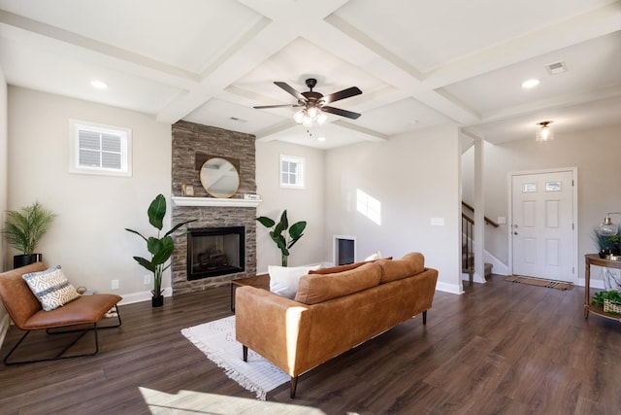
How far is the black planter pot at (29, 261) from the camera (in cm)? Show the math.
Opposite edges: (12, 262), (42, 258)
Real size ≈ 32.7 cm
Size in the image = √((42 − 12)² + (262 − 258)²) = 30 px
Focal length ≈ 300 px
Distance = focal length × real size ÷ size in the image = 300 × 32.7 ÷ 30 = 327.0 cm
